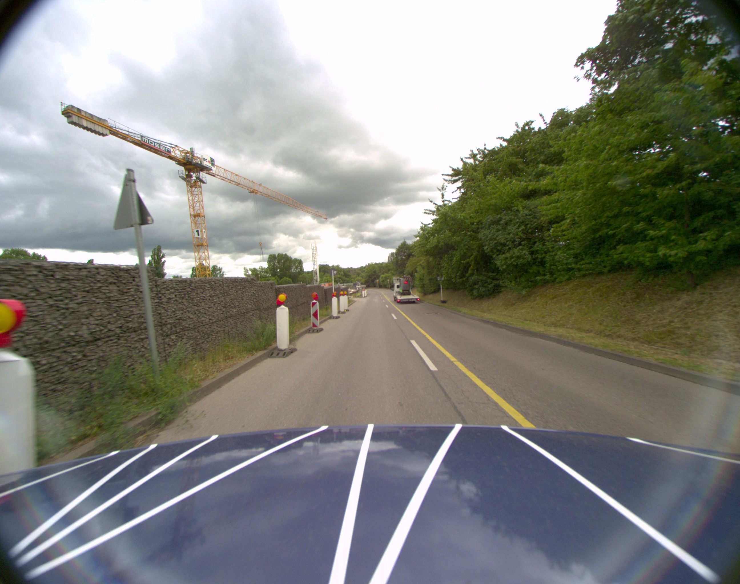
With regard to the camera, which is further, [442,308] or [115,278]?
[442,308]

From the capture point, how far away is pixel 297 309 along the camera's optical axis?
485 inches

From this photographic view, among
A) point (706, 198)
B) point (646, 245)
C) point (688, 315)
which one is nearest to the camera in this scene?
point (706, 198)

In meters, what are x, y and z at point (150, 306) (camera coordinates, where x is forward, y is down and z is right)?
(4.15, 0.18, -3.54)

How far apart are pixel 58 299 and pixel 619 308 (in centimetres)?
1202

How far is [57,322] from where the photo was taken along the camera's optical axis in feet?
10.2

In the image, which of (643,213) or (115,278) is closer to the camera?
(115,278)

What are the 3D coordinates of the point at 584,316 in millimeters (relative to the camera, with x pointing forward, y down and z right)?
(8519, 708, 6979)

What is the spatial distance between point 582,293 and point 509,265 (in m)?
3.46

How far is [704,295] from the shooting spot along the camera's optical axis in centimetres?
607

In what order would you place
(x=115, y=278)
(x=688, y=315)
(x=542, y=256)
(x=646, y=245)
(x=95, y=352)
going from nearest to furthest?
(x=95, y=352) < (x=115, y=278) < (x=688, y=315) < (x=646, y=245) < (x=542, y=256)

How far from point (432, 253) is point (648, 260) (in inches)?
550

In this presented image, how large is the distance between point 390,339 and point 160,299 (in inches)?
242

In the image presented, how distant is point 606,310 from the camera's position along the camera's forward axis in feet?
26.3

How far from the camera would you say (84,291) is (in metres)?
3.44

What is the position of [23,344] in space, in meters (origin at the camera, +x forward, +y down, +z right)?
(2.79, 0.53, -3.74)

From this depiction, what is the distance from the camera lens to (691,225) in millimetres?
6626

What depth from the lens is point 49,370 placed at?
3.01 m

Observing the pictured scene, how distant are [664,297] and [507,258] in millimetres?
6038

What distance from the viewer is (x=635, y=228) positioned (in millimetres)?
6547

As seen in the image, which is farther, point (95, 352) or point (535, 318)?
point (535, 318)

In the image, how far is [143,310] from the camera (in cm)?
423

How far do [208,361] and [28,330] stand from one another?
2545 millimetres
